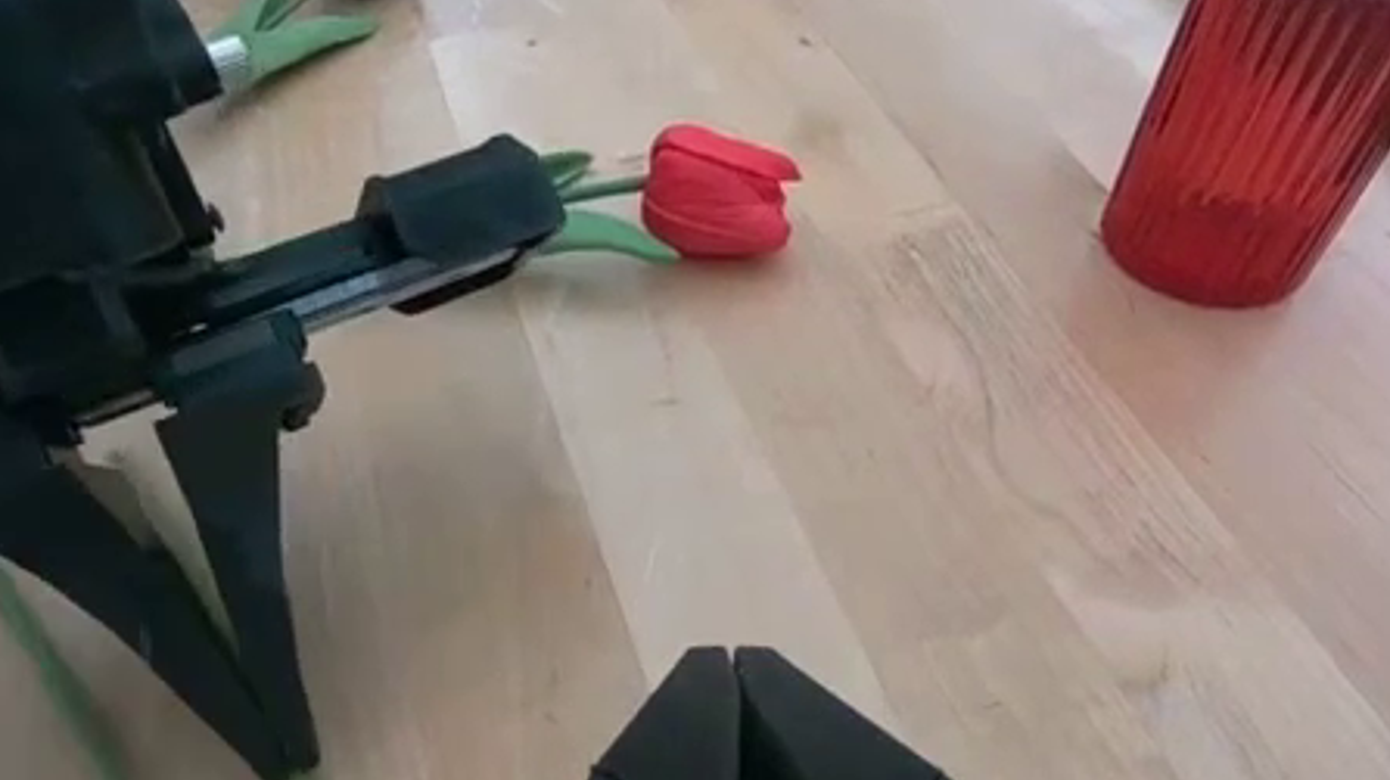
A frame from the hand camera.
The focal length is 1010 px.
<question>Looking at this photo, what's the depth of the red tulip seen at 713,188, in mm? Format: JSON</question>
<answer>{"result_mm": 282}</answer>
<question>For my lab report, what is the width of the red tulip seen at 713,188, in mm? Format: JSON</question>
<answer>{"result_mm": 41}</answer>
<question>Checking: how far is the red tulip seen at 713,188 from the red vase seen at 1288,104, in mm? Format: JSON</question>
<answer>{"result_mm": 140}</answer>
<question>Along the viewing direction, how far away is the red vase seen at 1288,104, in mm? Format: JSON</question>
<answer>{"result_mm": 234}</answer>
